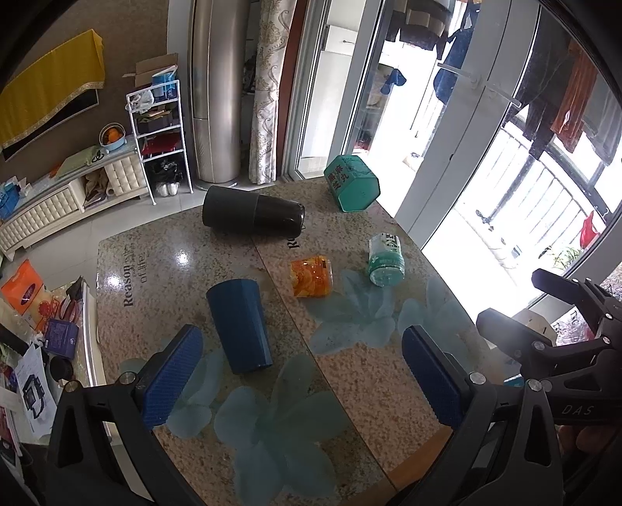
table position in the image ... (194,249)
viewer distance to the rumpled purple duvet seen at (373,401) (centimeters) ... not in view
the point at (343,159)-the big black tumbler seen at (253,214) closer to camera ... big black tumbler seen at (253,214)
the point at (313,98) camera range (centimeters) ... 139.3
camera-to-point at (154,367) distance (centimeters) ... 7.2
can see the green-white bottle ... yes
